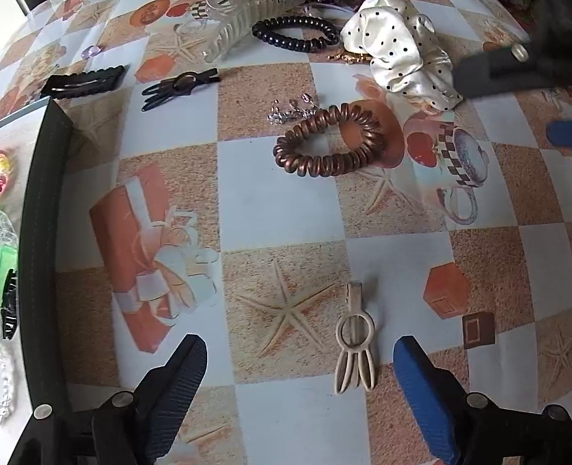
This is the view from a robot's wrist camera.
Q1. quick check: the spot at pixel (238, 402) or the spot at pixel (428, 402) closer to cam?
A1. The spot at pixel (428, 402)

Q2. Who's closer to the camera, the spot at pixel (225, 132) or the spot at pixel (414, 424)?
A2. The spot at pixel (414, 424)

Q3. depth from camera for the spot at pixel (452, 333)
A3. Roughly 14.0cm

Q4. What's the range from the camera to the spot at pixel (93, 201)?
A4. Roughly 15.5cm

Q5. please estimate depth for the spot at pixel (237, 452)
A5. Roughly 12.0cm

